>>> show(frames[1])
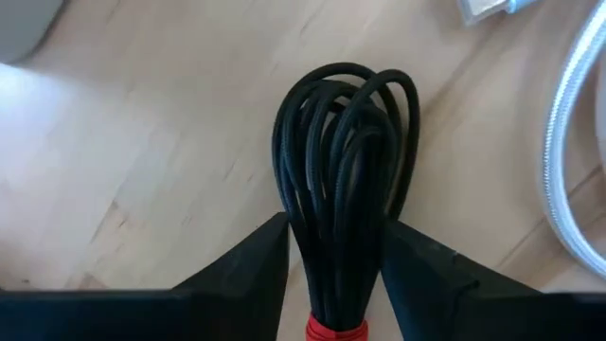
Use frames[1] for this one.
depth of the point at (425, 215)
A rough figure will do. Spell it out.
one hundred three millimetres
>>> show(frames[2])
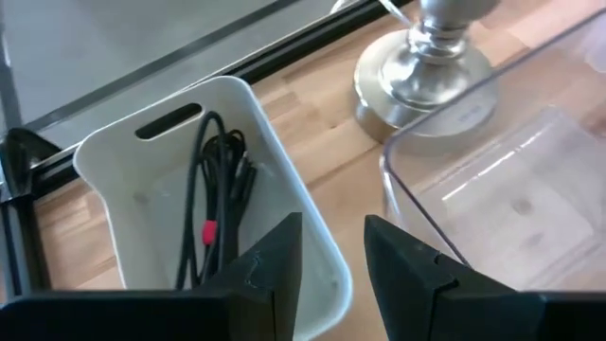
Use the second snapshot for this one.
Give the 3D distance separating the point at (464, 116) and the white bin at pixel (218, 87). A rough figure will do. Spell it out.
two hundred nine millimetres
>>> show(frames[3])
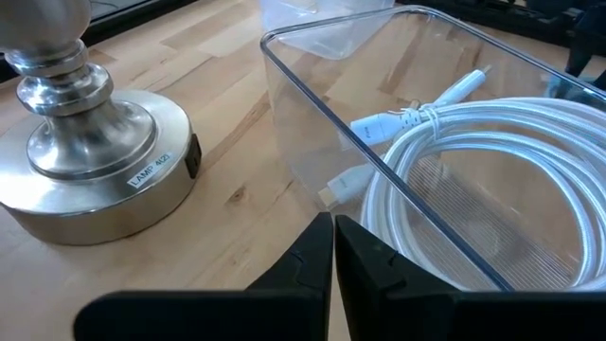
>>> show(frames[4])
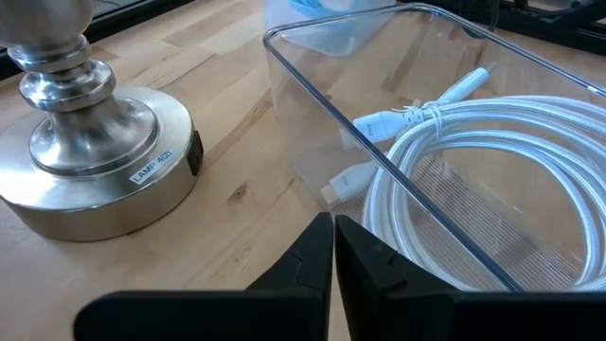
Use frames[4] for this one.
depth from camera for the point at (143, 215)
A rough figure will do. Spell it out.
two hundred millimetres
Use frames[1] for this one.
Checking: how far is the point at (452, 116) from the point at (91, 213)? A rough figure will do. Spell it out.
one hundred thirty millimetres
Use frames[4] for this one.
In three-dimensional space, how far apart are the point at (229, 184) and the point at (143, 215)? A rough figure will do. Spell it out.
sixty-five millimetres
